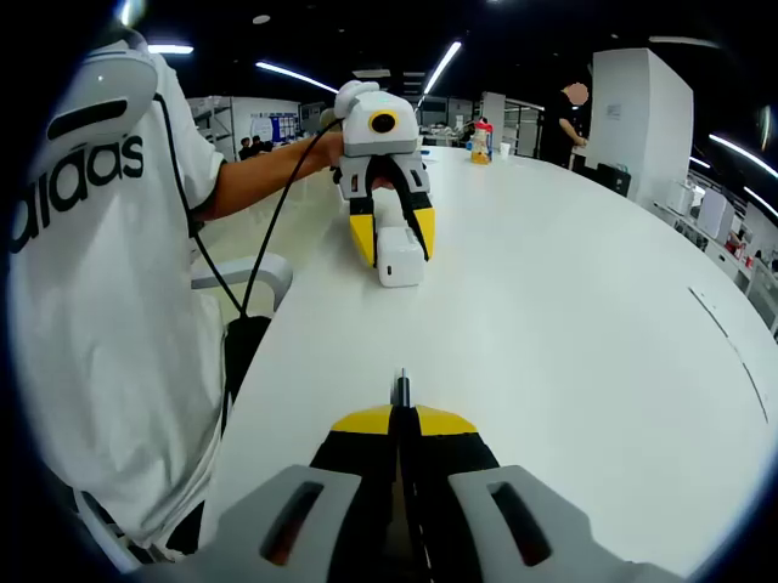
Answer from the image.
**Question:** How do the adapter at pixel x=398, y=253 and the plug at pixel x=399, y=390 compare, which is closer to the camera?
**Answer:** the plug

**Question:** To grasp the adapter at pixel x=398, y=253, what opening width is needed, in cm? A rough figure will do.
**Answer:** around 4cm

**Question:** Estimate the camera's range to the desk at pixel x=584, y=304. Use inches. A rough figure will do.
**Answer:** around 8in

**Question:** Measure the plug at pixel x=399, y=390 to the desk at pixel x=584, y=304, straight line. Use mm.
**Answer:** around 187mm

